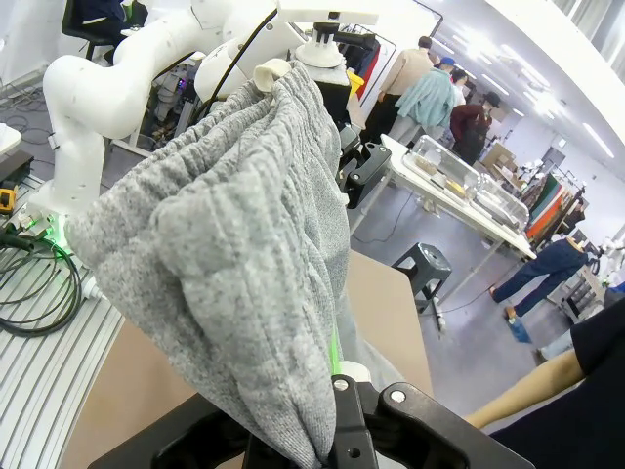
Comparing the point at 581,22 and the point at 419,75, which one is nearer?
the point at 581,22

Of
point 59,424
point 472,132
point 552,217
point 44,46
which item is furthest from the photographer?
point 552,217

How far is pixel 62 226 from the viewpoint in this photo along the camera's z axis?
1.995 feet

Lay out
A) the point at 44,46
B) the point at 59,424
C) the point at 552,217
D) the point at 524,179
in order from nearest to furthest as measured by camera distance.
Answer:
the point at 59,424
the point at 44,46
the point at 552,217
the point at 524,179

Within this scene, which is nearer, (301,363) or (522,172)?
(301,363)

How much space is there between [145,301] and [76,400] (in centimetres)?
58.9

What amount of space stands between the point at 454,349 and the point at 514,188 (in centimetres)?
374.2

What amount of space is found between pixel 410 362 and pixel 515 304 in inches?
133.25

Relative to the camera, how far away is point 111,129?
0.527 m

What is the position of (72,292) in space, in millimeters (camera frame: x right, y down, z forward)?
(-479, 99, 589)

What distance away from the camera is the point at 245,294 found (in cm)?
6.2

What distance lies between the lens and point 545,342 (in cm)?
322.1

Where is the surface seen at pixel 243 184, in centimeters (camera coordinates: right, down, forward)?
(-1.2, -1.0, 6.1)

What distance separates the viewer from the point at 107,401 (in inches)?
14.66

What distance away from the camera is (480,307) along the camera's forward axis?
9.955ft

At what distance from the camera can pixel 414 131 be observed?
361.5cm

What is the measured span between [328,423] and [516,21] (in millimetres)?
3926

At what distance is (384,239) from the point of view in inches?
117.78

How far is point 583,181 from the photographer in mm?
5050

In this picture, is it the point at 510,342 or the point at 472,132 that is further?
the point at 472,132

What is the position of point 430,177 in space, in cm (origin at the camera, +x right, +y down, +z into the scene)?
(65.4, -36.7, 188.7)

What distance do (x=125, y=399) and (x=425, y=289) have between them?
7.579 feet

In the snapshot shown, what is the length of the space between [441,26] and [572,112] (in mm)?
2246
